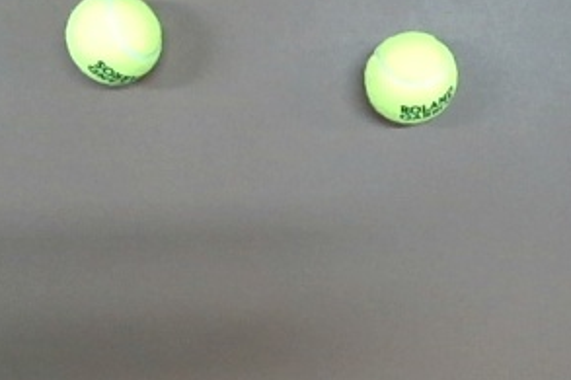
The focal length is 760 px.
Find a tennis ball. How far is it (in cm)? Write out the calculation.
Location: (112, 24)
Edges: (67, 38), (160, 38)
Span in pixels = 160 − 67 = 93 px
Physical span ≈ 6.6 cm
Distance from the camera = focal length × physical span / span in pixels = 760 × 6.6 / 93 = 53.9 cm
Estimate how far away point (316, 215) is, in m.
0.61
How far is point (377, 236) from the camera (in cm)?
61.6
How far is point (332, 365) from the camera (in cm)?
63.3
